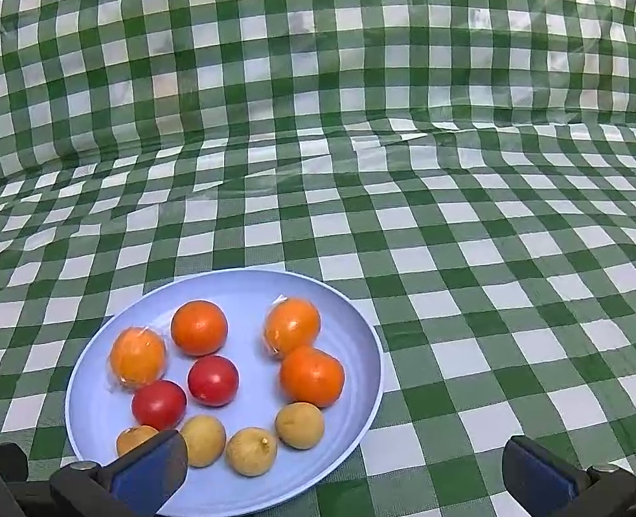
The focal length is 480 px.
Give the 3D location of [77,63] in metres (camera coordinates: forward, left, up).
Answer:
(0.563, 0.326, 0.274)

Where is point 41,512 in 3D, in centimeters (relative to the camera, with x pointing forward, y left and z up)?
(7.1, 5.3, -4.5)

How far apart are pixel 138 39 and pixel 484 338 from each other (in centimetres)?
55.6

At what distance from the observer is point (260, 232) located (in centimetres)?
44.6

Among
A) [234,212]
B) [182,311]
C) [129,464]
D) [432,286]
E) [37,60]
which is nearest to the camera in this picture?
[129,464]

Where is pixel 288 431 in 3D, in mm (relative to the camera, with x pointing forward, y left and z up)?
(249, 17, -92)

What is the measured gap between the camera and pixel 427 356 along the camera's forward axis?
0.311 meters

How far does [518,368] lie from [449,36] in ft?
1.626

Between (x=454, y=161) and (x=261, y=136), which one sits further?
(x=261, y=136)

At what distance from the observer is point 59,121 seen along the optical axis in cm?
59.2

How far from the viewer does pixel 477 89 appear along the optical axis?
2.110 ft

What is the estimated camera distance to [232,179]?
0.546 metres

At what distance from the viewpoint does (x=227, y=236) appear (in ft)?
1.457

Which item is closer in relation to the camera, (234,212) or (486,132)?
(234,212)

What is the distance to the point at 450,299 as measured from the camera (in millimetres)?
362

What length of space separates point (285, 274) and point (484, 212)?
0.220 meters

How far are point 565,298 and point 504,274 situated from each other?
57mm

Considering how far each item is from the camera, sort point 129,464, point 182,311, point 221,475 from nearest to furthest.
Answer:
1. point 129,464
2. point 221,475
3. point 182,311

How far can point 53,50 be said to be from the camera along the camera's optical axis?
544mm

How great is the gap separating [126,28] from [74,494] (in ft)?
2.072

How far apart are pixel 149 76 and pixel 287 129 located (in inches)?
8.05

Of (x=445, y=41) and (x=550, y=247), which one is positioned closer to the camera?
(x=550, y=247)

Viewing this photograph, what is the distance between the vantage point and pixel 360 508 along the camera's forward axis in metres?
0.225
